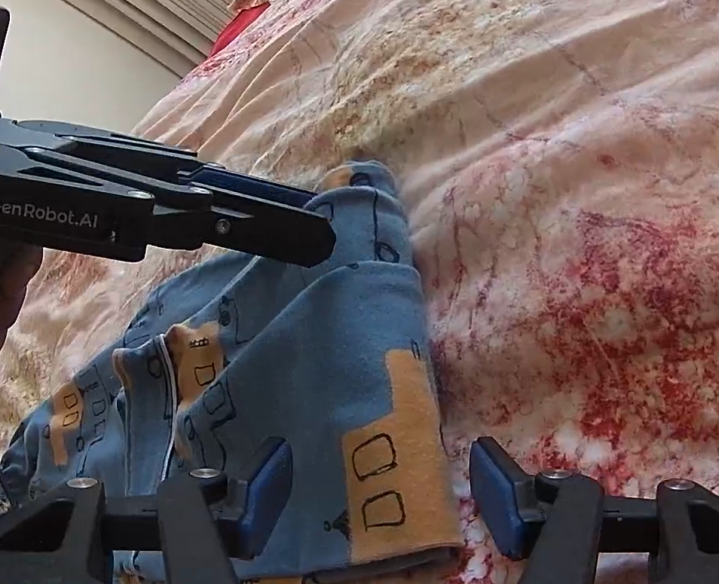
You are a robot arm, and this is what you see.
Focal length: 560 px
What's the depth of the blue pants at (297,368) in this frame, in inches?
6.1 in.
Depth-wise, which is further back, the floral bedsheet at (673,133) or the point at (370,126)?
The point at (370,126).
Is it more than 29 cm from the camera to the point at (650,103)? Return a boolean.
False
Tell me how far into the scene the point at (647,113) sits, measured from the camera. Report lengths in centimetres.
15.6 cm.
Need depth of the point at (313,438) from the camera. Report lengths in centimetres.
14.7 cm.
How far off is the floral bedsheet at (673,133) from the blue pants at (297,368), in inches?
5.2 in.
